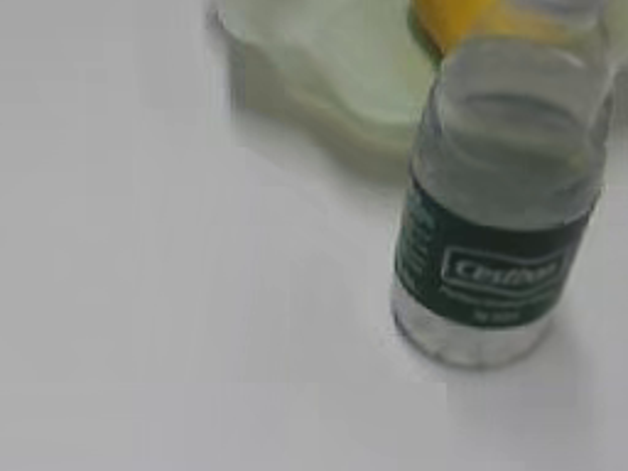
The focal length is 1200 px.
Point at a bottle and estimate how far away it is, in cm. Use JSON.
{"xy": [511, 141], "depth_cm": 36.3}
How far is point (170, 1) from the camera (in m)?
0.58
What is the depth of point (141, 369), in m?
0.43
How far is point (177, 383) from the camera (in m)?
0.43
